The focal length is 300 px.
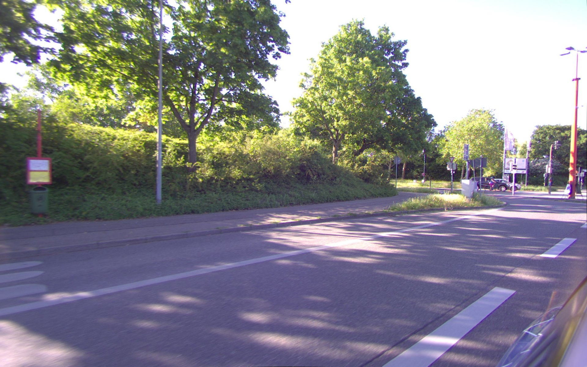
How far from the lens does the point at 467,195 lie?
17451 mm

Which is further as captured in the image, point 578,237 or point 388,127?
point 388,127

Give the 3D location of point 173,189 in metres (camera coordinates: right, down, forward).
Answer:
(-4.43, 0.35, 11.55)

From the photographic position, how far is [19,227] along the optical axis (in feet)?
25.9

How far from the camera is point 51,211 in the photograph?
924 centimetres

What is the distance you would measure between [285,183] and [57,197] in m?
9.77

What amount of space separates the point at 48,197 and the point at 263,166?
28.0ft

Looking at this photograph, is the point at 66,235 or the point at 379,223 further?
the point at 379,223

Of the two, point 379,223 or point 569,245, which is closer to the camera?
point 569,245

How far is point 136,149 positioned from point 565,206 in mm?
23074

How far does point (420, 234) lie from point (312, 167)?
998 centimetres

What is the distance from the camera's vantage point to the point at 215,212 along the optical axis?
38.0ft

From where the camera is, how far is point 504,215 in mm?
12990

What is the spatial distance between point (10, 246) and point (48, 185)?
529cm

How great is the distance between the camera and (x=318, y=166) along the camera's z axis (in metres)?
17.6

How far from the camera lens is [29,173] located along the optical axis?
8549mm

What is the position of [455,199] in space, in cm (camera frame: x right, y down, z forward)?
(897, 99, 1638)

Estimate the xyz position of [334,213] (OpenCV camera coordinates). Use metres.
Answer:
(1.75, 1.29, 11.95)

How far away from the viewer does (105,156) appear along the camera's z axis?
1045 cm

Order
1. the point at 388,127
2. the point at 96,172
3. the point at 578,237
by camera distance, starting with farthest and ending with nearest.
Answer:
1. the point at 388,127
2. the point at 96,172
3. the point at 578,237

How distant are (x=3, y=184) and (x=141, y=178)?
3878mm

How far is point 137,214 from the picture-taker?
10014 millimetres

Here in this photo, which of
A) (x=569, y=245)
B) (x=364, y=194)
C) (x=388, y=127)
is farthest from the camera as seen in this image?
(x=388, y=127)
